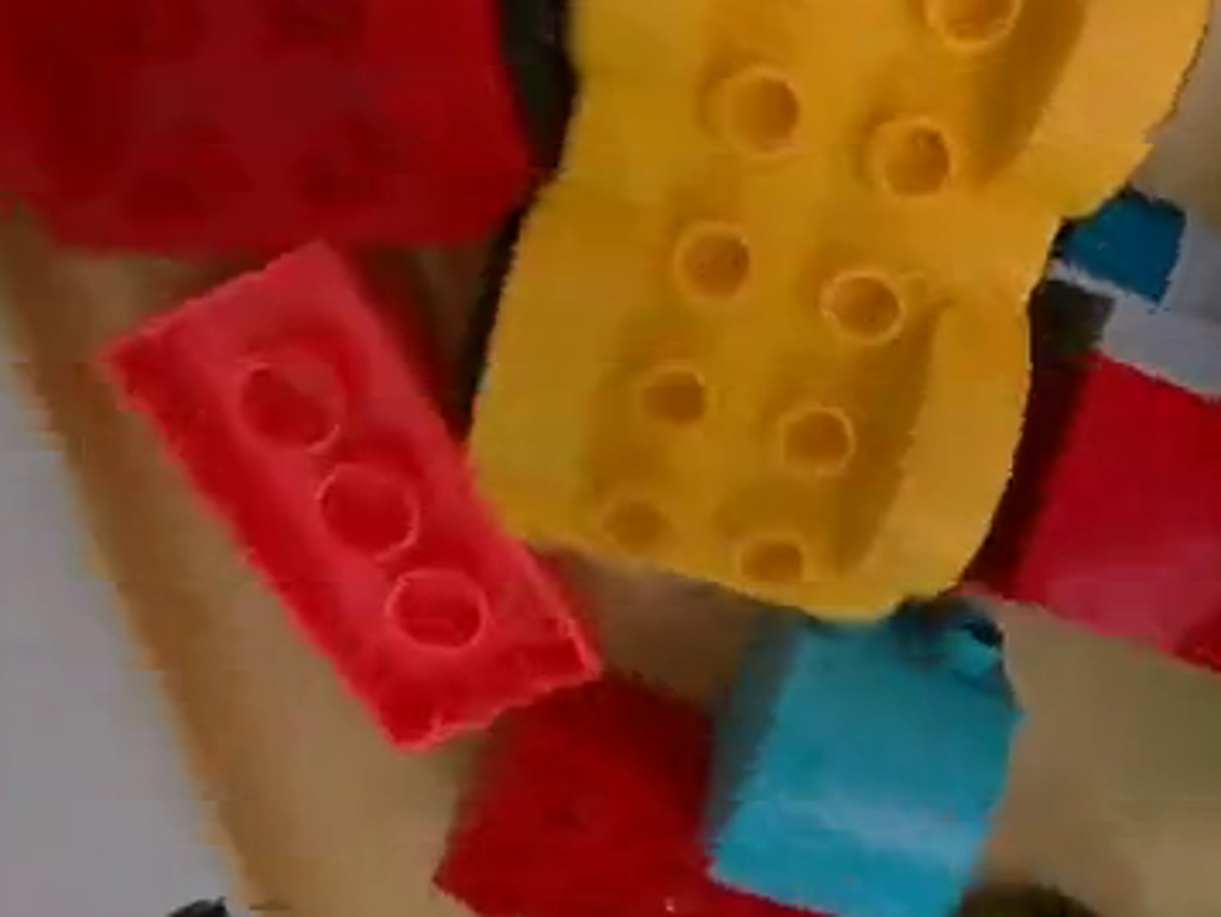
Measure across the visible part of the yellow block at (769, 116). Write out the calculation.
Actual size ≈ 5.5 cm
Endpoints: (584, 70), (1098, 198)
Size in the image = sqrt((1098 - 584)^2 + (198 - 70)^2) = 530 px
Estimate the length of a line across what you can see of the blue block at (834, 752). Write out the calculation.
Actual size ≈ 3.8 cm
Endpoints: (721, 730), (1003, 786)
Size in the image = sqrt((1003 - 721)^2 + (786 - 730)^2) = 288 px
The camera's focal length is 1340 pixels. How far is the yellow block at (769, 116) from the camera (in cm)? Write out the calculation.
Depth = focal length * actual size / size in the image = 1340 * 5.5 / 530 = 13.9 cm
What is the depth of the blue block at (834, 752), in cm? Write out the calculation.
Depth = focal length * actual size / size in the image = 1340 * 3.8 / 288 = 17.7 cm
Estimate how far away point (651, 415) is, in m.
0.15
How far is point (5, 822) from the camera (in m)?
0.21
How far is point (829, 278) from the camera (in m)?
0.14
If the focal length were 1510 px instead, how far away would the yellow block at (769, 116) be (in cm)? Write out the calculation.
Depth = focal length * actual size / size in the image = 1510 * 5.5 / 530 = 15.7 cm
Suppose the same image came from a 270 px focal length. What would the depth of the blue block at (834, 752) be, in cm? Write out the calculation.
Depth = focal length * actual size / size in the image = 270 * 3.8 / 288 = 3.6 cm
